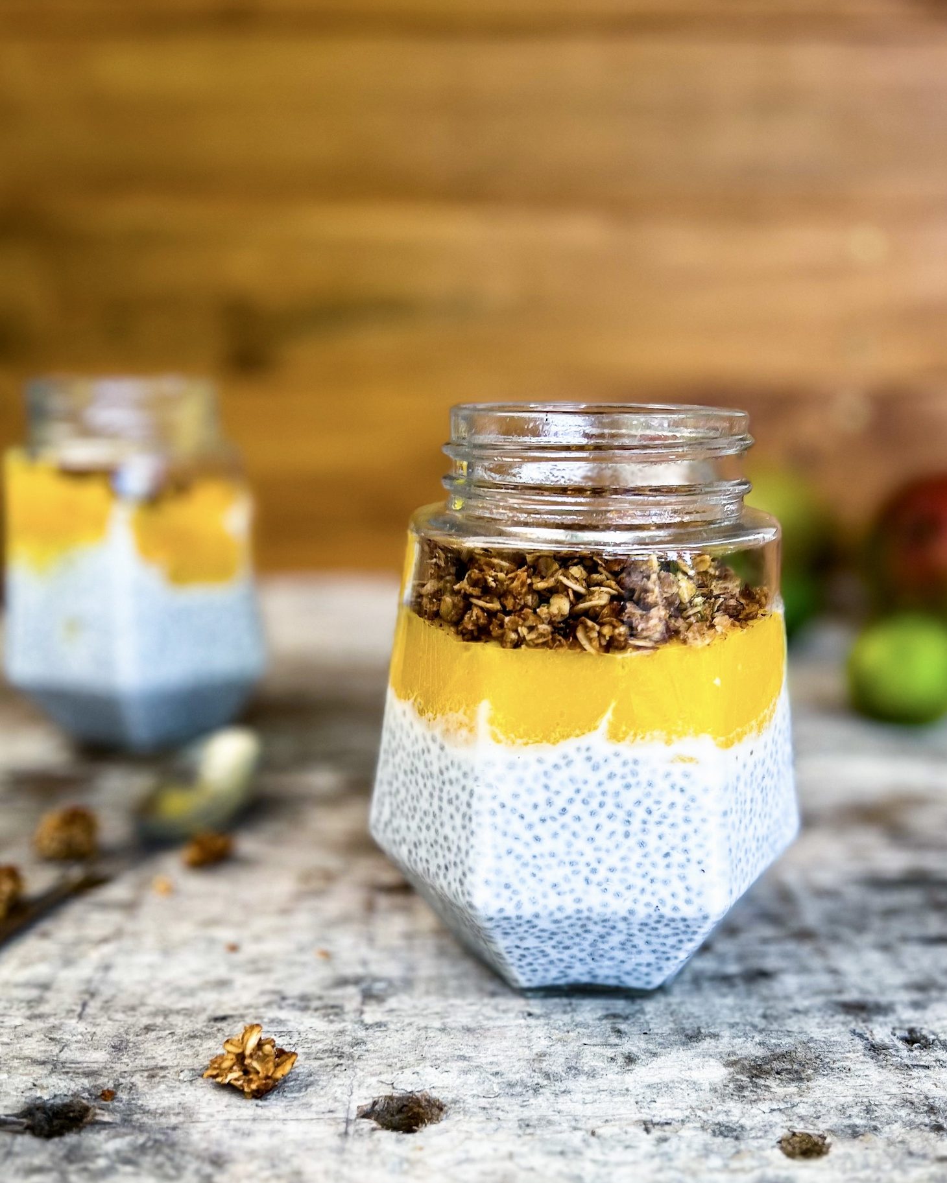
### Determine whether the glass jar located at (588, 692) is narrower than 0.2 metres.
yes

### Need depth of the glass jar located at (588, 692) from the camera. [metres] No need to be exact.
0.31

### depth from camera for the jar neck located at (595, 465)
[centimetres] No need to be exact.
32

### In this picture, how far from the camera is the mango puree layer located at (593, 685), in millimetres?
306

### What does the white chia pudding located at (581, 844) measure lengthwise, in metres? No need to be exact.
0.08

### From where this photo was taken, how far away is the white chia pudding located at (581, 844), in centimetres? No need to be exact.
31

